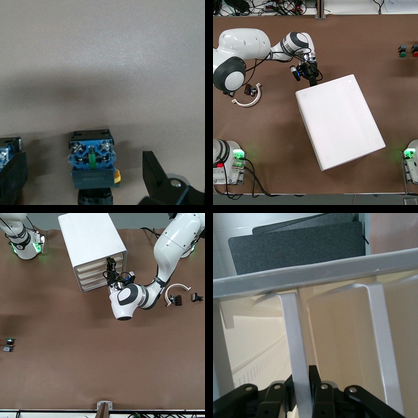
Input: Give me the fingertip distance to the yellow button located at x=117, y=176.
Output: Something like 3.2 cm.
